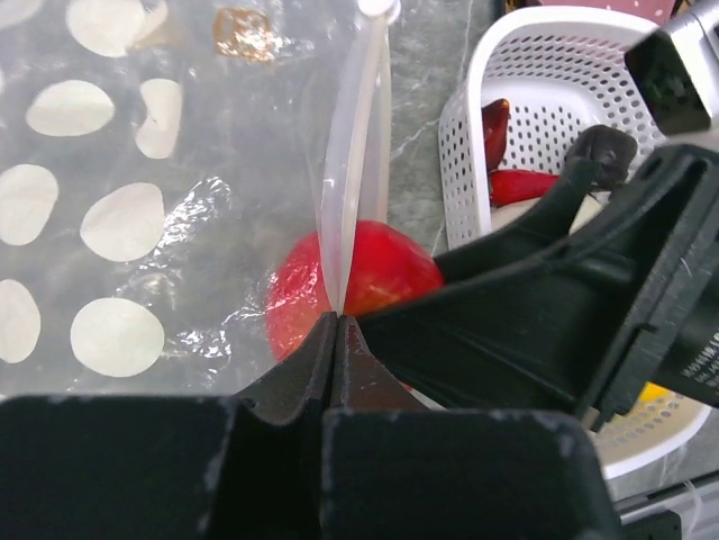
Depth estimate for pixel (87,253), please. Its depth is about 29.0 centimeters.
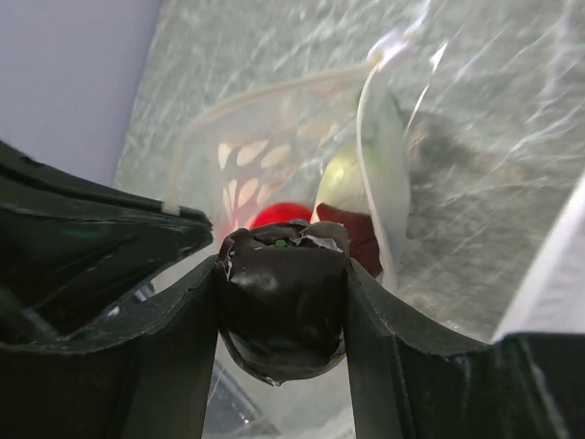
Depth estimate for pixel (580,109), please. Its depth is about 26.1 centimeters.
